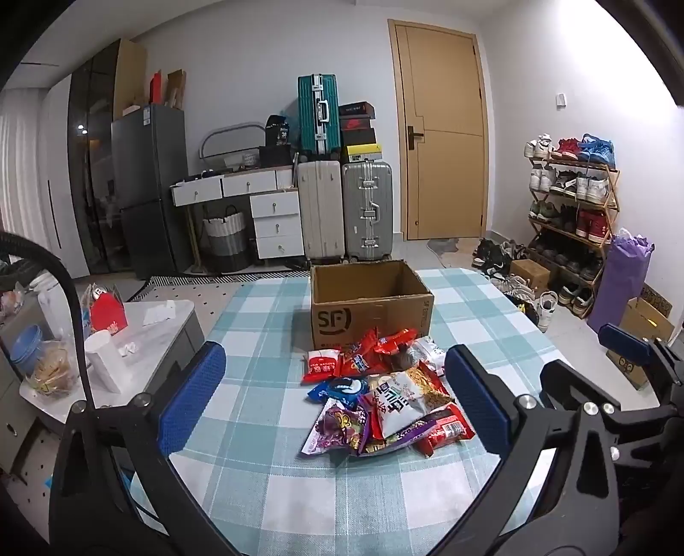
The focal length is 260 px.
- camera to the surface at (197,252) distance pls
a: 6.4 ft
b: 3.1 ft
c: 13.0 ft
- a
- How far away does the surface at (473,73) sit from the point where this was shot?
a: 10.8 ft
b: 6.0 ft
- b
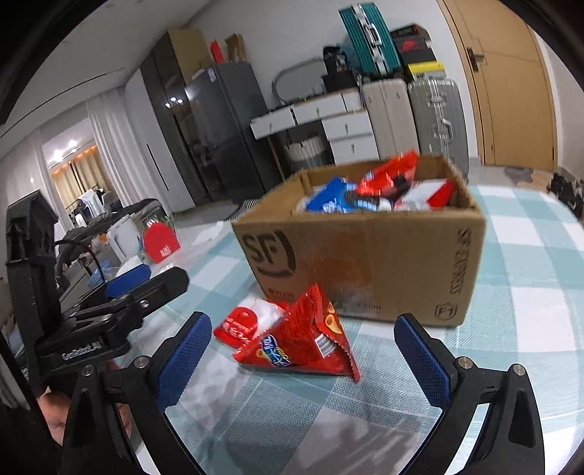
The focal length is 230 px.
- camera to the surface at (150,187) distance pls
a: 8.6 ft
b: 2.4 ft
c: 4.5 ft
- a
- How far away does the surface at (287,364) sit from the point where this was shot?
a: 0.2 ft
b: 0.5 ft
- b
